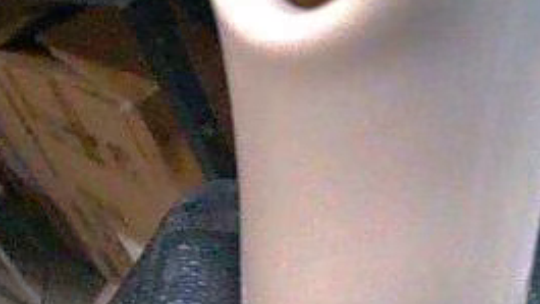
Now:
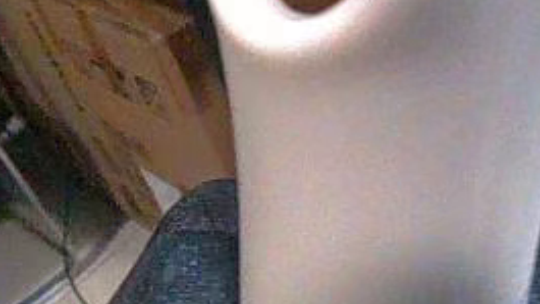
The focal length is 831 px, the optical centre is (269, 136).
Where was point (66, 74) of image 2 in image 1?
[40, 141]
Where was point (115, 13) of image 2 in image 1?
[85, 81]
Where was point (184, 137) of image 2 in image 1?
[159, 202]
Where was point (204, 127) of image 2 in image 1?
[179, 192]
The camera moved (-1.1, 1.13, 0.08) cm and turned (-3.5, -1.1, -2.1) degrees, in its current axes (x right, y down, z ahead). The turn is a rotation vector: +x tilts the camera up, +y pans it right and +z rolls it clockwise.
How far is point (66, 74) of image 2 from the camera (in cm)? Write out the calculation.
In image 1: (40, 141)
Lens distortion: small
Corrected for the turn = (40, 141) rotated by (3.5, 1.1, 2.1) degrees = (58, 82)
Parallax in x = 58 - 66 = -8 px, too small to triangulate
Depth by eye ~ 116.3 cm
